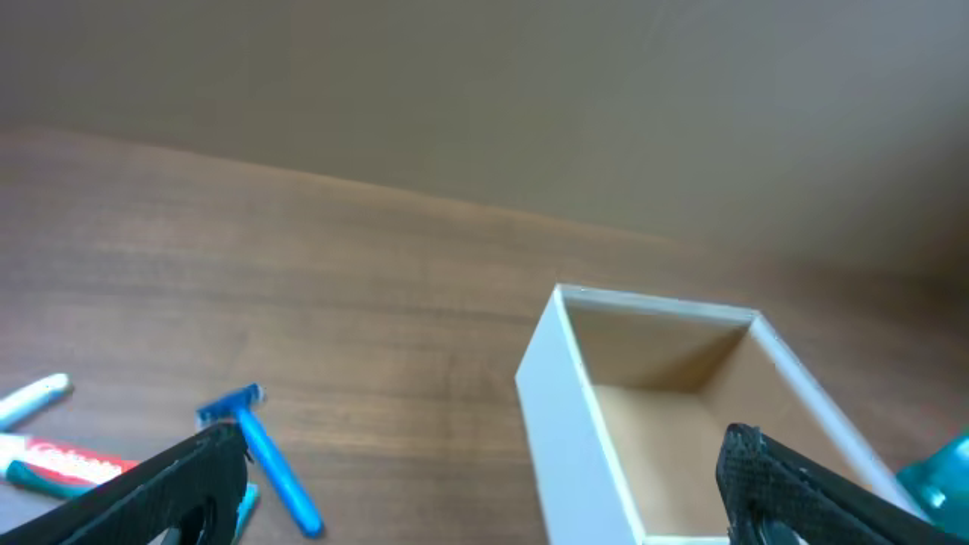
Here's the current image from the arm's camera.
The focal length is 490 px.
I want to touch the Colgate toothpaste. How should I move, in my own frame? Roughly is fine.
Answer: 23 cm left / 14 cm down / 12 cm forward
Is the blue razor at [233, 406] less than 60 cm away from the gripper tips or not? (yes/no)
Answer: yes
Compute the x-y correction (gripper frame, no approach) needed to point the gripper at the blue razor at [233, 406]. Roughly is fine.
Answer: 17 cm left / 15 cm down
